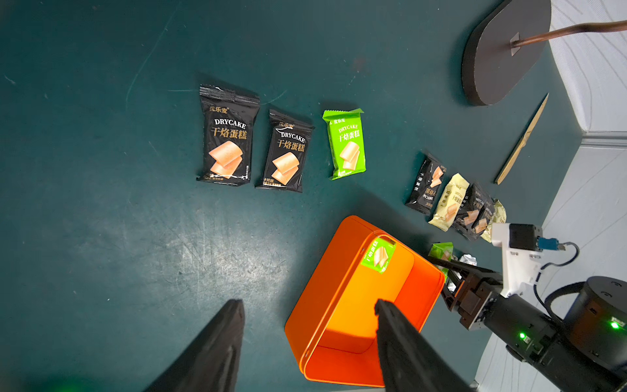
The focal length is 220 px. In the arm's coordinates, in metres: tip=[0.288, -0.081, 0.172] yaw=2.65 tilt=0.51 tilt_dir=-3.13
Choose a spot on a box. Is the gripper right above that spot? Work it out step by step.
Box: at (339, 288)
Where the gripper would land: (244, 208)
Gap right in the picture ≈ 0.089 m
Gap up in the picture ≈ -0.087 m
Picture right, in the arm's axes = (cos(yaw), sin(yaw)) = (cos(2.65), sin(2.65)) = (-0.882, 0.472)
Picture up, in the arm's axes = (-sin(yaw), cos(yaw)) = (-0.472, -0.882)
Move = gap right × picture right + gap up × picture up = 0.089 × (-0.882, 0.472) + (-0.087) × (-0.472, -0.882) = (-0.037, 0.119) m
New position = tip + move = (0.288, -0.081) + (-0.037, 0.119) = (0.251, 0.038) m
Distance to move = √((-0.037)² + 0.119²) = 0.125 m
Lined up (within 0.02 m)? 0.125 ≥ 0.02, so no
